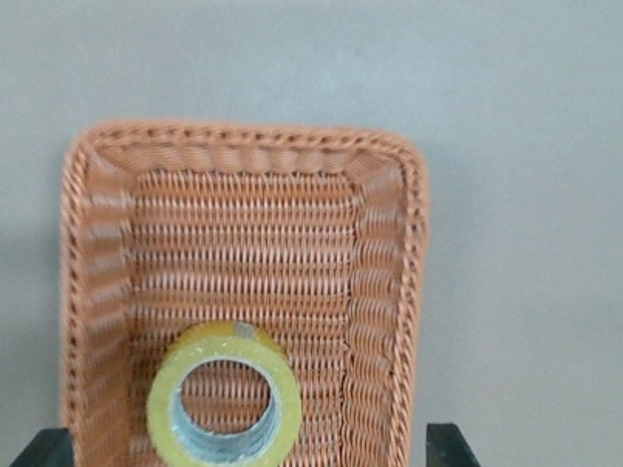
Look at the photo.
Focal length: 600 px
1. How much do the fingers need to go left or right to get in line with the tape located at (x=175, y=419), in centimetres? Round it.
7 centimetres left
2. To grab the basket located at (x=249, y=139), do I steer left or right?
left
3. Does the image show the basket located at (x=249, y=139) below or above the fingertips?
above
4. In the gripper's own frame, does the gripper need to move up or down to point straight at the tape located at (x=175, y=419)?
down
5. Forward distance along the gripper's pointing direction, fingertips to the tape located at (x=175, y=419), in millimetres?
260 millimetres
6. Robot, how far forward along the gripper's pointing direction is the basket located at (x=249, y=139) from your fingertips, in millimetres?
254 millimetres
